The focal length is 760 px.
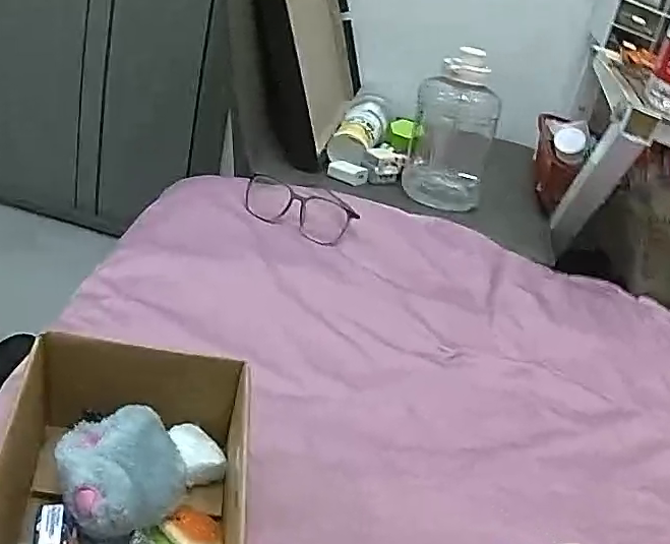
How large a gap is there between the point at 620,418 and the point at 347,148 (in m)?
0.59

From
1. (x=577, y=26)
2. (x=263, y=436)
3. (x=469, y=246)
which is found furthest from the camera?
(x=577, y=26)

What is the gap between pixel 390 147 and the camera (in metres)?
1.20

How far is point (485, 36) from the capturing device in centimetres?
129.3

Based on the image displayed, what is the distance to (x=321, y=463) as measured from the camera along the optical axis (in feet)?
1.93

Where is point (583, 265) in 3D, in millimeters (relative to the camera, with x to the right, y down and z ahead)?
(471, -20, 1391)

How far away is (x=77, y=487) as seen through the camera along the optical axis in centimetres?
42.6

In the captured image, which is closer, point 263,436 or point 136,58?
point 263,436

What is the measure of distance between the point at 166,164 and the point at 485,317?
95.5 cm

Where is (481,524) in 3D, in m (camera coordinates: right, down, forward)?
(0.115, 0.193, 0.557)

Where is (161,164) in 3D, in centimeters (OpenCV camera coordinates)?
(-36.2, -23.2, 156.1)

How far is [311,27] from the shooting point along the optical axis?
1.19 m

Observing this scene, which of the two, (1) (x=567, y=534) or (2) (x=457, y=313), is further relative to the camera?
(2) (x=457, y=313)

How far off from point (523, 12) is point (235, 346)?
0.88 meters

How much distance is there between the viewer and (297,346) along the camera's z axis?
0.71 meters

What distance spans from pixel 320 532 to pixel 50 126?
4.316ft

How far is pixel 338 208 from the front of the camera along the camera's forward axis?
34.89 inches

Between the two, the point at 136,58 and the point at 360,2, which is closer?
the point at 360,2

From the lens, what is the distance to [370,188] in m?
1.09

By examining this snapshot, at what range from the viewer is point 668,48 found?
0.83m

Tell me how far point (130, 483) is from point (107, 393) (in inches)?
4.74

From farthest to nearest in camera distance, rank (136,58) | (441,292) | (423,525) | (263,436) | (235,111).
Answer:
(136,58)
(235,111)
(441,292)
(263,436)
(423,525)
